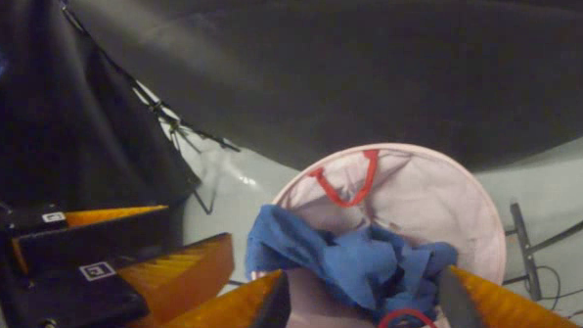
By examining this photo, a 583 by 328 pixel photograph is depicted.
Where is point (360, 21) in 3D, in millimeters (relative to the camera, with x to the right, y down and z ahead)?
(95, -246, 417)

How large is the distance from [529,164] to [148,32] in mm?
1107

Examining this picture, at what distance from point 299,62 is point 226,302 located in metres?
0.500

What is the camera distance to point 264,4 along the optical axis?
1.456 feet

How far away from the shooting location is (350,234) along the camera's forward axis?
467mm

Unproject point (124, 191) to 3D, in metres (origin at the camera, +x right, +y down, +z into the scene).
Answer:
(-0.548, 0.102, 0.903)

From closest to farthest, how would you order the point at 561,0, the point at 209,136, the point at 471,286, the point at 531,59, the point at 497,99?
the point at 471,286
the point at 561,0
the point at 531,59
the point at 497,99
the point at 209,136

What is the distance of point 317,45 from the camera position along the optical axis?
0.490 metres

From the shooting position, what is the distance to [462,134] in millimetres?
575

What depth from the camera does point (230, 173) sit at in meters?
1.181

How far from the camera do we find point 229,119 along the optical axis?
2.603 feet

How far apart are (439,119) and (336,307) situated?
440mm

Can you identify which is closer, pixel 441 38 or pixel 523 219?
pixel 441 38

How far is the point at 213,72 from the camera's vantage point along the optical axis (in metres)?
0.643

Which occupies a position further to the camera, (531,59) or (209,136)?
(209,136)

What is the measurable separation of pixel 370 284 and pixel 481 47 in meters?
0.440

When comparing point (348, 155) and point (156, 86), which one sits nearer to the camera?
point (348, 155)

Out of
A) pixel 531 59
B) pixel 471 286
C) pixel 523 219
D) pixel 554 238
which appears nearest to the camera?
pixel 471 286

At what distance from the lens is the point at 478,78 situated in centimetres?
43.1

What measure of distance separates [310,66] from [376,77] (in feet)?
0.399

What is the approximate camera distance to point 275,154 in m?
0.910

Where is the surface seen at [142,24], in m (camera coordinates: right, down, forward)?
(-0.348, -0.330, 0.564)

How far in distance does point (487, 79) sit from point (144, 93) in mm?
879
